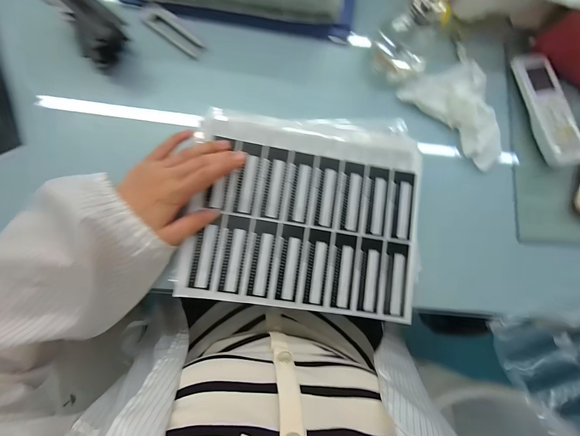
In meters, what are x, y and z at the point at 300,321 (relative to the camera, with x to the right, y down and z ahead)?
(0.015, 0.148, 0.398)

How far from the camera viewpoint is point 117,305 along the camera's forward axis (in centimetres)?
29.0

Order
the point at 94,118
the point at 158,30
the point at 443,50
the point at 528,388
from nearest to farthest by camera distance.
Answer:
the point at 528,388 < the point at 158,30 < the point at 443,50 < the point at 94,118

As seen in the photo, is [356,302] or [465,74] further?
[465,74]

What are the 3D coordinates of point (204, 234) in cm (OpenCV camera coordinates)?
(-9.7, 1.9, 31.5)

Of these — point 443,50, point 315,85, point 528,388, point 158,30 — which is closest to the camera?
point 528,388

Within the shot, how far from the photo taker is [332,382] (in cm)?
26.5

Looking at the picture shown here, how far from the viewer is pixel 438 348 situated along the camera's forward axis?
653 mm

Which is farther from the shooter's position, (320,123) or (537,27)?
(537,27)

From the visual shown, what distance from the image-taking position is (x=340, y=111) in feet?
1.588

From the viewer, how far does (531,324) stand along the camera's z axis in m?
0.354

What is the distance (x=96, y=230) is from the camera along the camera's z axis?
0.252m

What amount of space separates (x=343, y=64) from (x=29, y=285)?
1.591 feet

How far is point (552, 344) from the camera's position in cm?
34.6

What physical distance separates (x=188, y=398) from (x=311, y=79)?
0.468m

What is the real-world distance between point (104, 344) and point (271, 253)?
552 millimetres

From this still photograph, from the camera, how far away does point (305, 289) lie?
0.321 metres

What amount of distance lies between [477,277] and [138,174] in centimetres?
48.7

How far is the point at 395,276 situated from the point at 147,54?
428mm

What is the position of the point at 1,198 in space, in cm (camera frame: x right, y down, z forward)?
(-42.6, -2.9, 41.1)

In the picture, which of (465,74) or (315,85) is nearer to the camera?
(465,74)

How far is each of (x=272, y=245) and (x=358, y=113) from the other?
291 mm

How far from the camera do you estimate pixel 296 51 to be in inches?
17.54
